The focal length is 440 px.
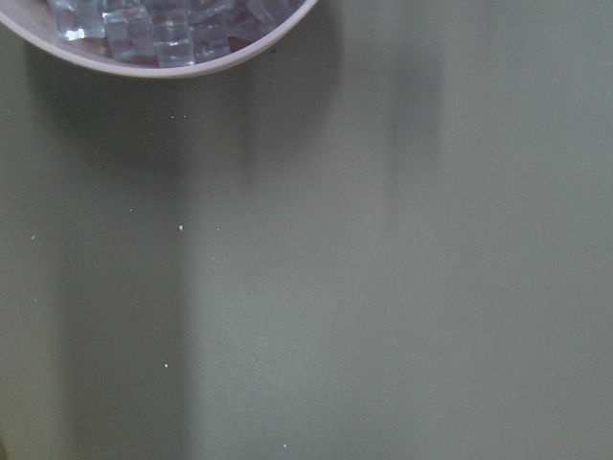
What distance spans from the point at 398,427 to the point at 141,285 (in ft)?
0.717

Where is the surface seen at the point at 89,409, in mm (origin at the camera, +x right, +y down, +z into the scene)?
(-157, 130, 318)

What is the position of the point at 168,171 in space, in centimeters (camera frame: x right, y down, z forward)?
(-9.5, -3.9, 30.2)

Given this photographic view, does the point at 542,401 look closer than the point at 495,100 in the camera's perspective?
No

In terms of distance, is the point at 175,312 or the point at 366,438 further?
the point at 366,438

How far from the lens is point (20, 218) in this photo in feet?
0.979

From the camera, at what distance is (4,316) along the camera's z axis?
0.306 metres

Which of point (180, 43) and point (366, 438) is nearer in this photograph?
point (180, 43)

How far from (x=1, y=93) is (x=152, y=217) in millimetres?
124

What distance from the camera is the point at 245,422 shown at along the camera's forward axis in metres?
0.327

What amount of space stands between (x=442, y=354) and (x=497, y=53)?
0.721 ft

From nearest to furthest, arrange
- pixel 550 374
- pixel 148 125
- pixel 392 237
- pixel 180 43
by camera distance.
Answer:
pixel 180 43 → pixel 148 125 → pixel 392 237 → pixel 550 374

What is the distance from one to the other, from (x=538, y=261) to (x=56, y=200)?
345 mm

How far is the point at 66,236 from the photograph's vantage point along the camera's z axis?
0.302 meters

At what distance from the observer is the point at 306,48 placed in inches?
11.76

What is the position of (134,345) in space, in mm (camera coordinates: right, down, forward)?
(-123, 83, 315)

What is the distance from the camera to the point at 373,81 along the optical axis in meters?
0.305

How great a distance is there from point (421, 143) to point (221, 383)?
22.5 centimetres

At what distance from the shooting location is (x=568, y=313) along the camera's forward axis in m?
0.335

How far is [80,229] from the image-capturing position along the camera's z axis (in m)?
0.302

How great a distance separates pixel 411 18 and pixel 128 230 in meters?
0.241

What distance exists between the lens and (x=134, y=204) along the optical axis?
0.303 m

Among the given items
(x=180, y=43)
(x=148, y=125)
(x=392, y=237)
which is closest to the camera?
(x=180, y=43)
